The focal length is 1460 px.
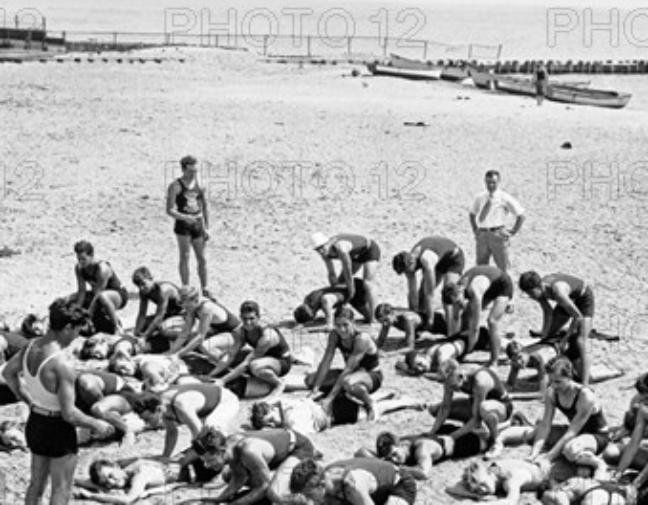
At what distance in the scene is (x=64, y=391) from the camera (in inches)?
384

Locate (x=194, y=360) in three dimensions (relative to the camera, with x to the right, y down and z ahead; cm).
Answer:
(-135, 112, 1510)

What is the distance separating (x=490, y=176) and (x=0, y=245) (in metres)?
7.85

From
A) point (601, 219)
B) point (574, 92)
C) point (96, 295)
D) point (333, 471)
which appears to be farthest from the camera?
point (574, 92)

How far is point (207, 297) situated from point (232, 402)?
127 inches

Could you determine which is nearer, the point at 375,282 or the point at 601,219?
the point at 375,282

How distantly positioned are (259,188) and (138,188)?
212 centimetres

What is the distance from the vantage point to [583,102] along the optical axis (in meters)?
45.6

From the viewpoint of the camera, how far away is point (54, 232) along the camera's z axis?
22336 millimetres

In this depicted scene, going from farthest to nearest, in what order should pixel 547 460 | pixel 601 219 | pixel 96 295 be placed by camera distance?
pixel 601 219, pixel 96 295, pixel 547 460

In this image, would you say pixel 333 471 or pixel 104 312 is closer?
pixel 333 471

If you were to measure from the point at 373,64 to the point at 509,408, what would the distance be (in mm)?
42490

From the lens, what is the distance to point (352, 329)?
1354 cm

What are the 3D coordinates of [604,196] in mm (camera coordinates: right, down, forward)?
(4903, -984, 25343)

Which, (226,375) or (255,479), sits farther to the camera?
(226,375)

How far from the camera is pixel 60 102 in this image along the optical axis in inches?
1461

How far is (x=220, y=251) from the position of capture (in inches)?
842

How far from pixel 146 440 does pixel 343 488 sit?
3.48 metres

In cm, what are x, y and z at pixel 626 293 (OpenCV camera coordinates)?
(402, 55, 1931)

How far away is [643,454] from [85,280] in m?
6.58

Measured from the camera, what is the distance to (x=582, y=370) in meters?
14.5

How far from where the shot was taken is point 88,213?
78.0 feet

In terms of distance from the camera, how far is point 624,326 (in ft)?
58.1
